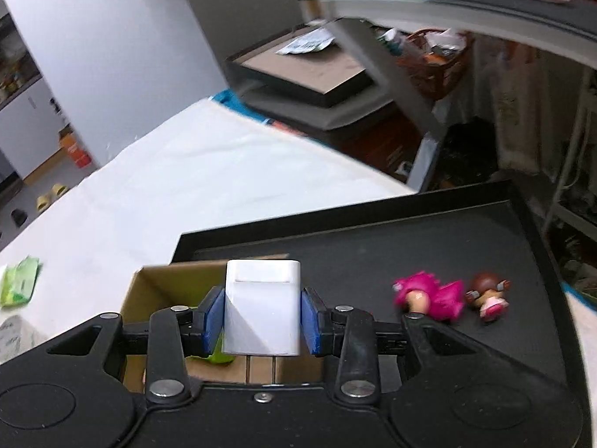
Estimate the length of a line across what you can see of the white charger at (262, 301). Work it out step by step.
True size ≈ 3.8 cm
Edge pixels: (260, 355), (264, 259)
Size in pixels = sqrt((264 - 260)^2 + (355 - 259)^2) = 96 px
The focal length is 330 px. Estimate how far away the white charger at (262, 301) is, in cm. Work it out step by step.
Depth = focal length * true size / size in pixels = 330 * 3.8 / 96 = 13.1 cm
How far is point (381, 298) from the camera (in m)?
0.290
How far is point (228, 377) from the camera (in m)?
0.277
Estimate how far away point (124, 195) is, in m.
0.602
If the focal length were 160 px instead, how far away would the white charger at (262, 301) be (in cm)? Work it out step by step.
Depth = focal length * true size / size in pixels = 160 * 3.8 / 96 = 6.3 cm
